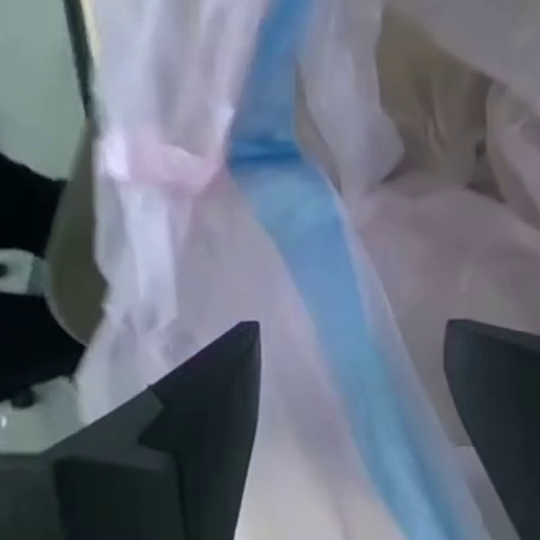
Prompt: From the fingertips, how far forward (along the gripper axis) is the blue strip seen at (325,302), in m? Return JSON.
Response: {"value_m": 0.027}

